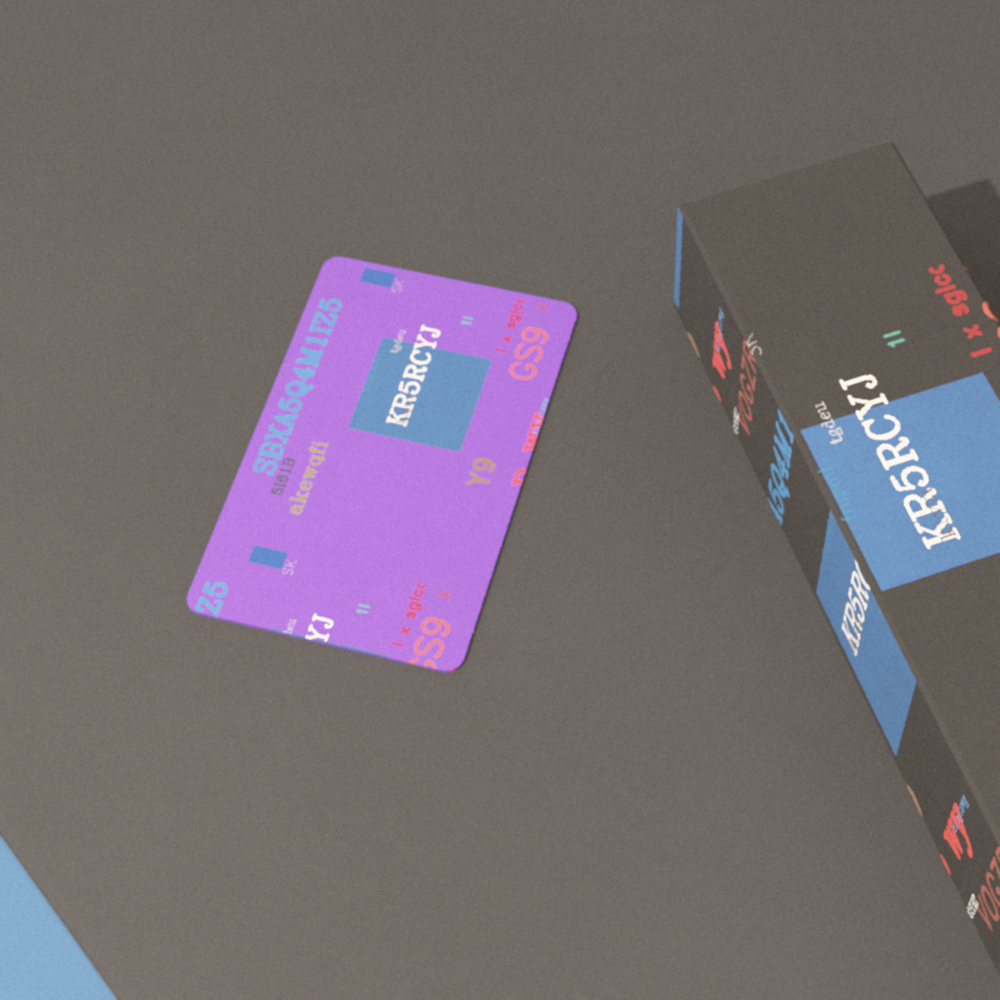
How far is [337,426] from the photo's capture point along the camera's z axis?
0.412 m

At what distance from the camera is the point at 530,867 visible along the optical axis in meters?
0.363

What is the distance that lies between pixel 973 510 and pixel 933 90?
13.0 cm

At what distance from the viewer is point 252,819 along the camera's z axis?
0.370 m

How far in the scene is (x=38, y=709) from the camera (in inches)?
15.10

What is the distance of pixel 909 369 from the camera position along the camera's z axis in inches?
14.72

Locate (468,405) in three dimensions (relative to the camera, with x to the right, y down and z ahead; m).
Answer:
(-0.006, -0.019, 0.413)

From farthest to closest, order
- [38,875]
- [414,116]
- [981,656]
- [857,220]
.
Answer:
[414,116], [857,220], [38,875], [981,656]

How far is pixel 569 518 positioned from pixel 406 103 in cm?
11.1

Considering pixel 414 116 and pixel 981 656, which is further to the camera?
pixel 414 116

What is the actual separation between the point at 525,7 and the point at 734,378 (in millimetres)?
121

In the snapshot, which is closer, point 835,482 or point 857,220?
point 835,482

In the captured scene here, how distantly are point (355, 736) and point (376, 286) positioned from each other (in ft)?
0.330

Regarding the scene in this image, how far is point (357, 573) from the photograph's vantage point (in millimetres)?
394

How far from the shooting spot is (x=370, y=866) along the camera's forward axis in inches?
14.35

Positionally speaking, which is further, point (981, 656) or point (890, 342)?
point (890, 342)

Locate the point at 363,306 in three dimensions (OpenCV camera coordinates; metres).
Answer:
(-0.028, -0.039, 0.427)

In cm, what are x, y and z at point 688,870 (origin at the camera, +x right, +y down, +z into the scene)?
(3.2, 6.4, 36.1)

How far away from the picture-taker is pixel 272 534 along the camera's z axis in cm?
40.0

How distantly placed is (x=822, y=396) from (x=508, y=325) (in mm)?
77

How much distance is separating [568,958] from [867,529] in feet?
0.290

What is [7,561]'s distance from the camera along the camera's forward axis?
0.400 meters

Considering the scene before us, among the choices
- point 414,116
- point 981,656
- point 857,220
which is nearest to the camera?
point 981,656
